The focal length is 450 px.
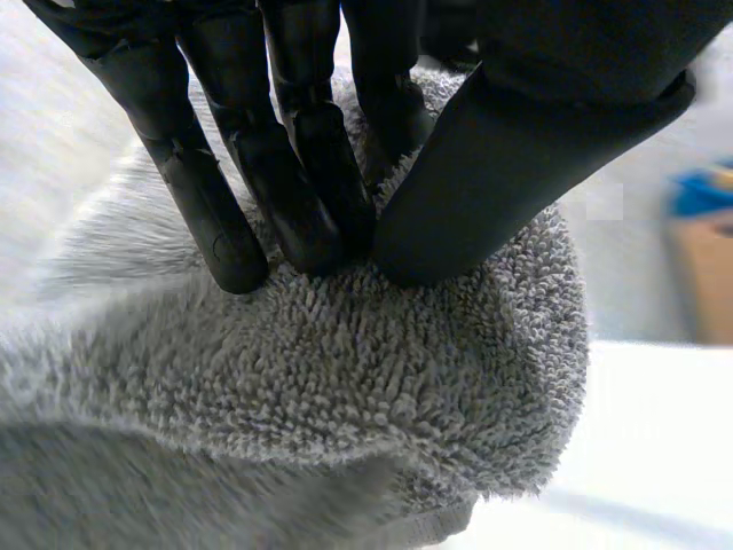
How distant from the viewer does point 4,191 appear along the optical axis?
591mm

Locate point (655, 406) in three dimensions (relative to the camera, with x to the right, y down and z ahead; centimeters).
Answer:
(35.3, 15.6, 54.5)

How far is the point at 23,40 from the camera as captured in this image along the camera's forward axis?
25.51 inches

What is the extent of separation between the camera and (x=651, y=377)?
622 mm

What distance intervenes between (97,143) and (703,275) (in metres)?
1.03

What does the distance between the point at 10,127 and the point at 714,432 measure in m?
0.94

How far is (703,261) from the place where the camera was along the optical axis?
0.81 m

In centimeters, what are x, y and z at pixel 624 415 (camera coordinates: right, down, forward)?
(31.5, 16.7, 54.6)

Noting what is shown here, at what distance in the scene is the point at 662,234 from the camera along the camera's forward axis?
0.88 m

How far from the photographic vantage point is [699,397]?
21.21 inches

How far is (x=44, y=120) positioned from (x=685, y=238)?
1088 mm

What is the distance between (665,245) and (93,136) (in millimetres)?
1012

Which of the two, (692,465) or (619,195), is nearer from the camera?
(692,465)

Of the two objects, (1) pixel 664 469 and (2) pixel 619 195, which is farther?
(2) pixel 619 195

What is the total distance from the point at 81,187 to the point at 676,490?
0.80 metres

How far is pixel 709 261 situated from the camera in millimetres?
803

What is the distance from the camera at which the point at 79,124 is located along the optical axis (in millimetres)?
638

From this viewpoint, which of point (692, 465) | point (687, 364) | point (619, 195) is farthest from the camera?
point (619, 195)

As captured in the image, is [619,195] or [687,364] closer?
[687,364]

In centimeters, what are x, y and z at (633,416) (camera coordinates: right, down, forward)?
(32.1, 16.6, 53.8)

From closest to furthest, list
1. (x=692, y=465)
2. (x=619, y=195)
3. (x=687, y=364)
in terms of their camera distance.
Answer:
(x=692, y=465) → (x=687, y=364) → (x=619, y=195)

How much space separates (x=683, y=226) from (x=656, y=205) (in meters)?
0.07

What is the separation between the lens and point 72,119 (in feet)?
2.09
